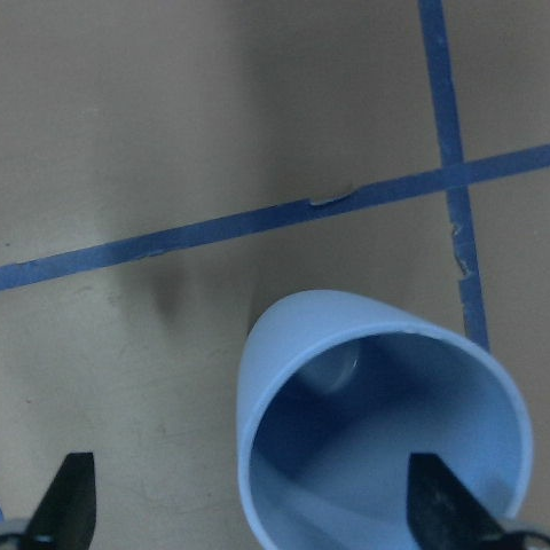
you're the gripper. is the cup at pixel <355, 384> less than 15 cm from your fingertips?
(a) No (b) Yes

(b)

